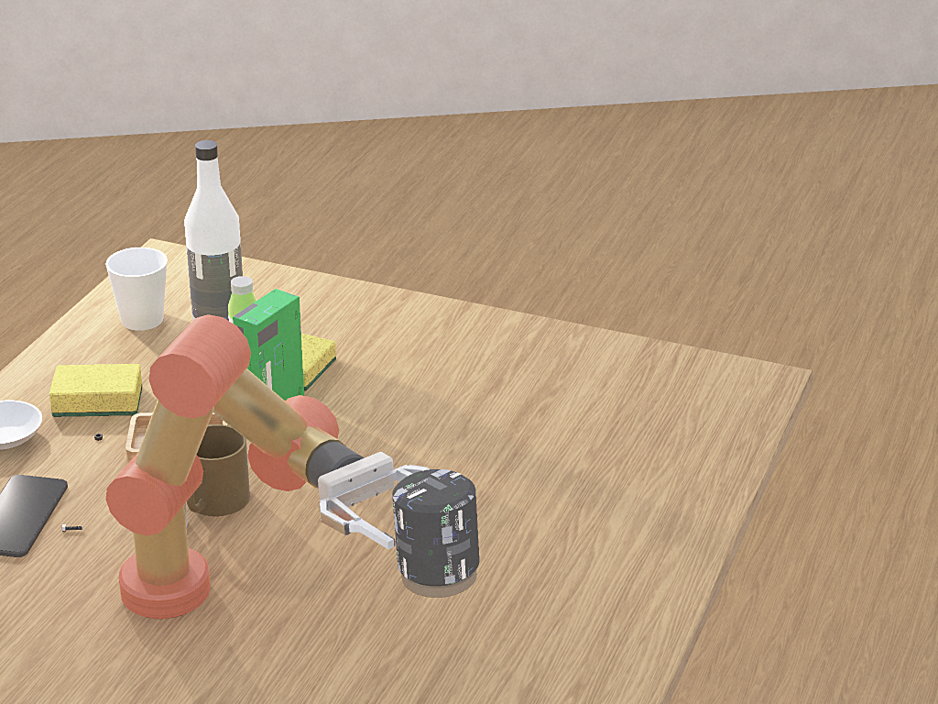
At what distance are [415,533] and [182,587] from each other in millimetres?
350

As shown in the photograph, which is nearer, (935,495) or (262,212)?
(935,495)

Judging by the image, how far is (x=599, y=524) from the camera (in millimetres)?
2422

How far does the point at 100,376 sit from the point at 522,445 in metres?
0.58

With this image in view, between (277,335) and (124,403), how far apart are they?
238 mm

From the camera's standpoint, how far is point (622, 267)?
4.70 metres

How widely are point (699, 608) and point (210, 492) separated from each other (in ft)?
2.04

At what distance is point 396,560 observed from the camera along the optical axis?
7.739 ft

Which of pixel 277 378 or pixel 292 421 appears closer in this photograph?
pixel 292 421

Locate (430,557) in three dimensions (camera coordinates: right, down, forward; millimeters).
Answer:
(-41, 219, 2066)

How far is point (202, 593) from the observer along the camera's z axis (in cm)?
227.7

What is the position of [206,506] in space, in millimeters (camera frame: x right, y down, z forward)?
(-328, 193, 2428)

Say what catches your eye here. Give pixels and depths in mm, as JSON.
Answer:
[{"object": "bottle", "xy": [212, 238], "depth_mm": 2690}, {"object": "box", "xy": [275, 342], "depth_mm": 2560}]

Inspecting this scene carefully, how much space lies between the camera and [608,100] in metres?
5.51

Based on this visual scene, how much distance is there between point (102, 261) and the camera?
471.7 cm

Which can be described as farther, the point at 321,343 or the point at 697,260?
the point at 697,260

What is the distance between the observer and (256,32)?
17.182ft

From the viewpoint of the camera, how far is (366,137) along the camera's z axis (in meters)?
5.32
